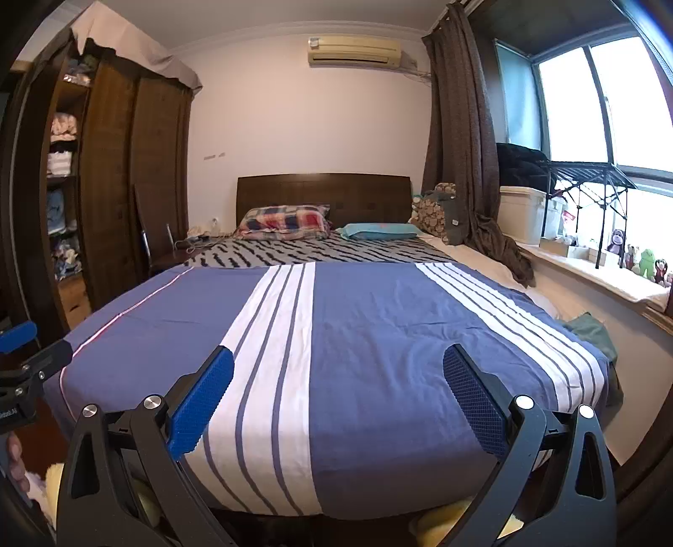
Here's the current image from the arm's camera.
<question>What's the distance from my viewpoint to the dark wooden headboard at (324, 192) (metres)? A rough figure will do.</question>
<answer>~2.07 m</answer>
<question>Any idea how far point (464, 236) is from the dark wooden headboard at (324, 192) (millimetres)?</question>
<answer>~1165 mm</answer>
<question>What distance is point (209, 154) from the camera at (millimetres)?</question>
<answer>~2002 mm</answer>
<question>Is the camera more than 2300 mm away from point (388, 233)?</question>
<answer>no</answer>
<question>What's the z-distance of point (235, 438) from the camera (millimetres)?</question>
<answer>~296 mm</answer>
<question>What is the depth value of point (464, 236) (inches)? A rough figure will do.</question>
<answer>~62 in</answer>
